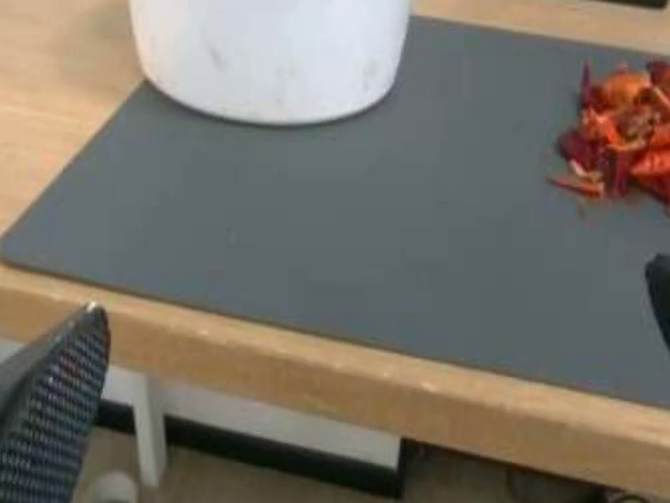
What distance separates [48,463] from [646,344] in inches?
10.32

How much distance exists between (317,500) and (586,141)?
914 millimetres

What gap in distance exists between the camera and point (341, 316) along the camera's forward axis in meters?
0.28

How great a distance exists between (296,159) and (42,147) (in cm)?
14.6

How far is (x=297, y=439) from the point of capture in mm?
1227

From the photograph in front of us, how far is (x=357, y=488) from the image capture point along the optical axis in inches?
48.47

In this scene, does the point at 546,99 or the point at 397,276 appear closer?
the point at 397,276

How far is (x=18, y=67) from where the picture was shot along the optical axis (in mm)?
445

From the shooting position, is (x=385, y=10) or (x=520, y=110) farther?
(x=520, y=110)

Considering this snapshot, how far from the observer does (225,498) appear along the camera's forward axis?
3.921 feet

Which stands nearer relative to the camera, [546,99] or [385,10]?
[385,10]

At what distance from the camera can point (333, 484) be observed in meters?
1.24

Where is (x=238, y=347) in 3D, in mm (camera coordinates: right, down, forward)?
(-40, 29, 267)

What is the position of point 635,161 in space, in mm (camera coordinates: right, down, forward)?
(183, -41, 398)

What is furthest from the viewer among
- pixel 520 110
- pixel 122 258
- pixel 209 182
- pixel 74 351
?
pixel 520 110

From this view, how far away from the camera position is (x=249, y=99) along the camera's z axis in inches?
15.55

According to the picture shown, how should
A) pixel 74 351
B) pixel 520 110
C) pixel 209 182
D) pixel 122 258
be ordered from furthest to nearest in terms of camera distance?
pixel 520 110 → pixel 209 182 → pixel 122 258 → pixel 74 351

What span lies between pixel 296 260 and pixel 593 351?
0.14 metres

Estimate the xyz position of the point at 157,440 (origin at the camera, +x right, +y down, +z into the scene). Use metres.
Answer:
(-0.325, 0.259, 1.181)

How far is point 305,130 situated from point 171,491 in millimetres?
925

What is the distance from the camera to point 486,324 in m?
0.29

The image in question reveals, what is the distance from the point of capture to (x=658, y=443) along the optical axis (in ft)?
0.81

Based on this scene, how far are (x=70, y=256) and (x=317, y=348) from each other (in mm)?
121
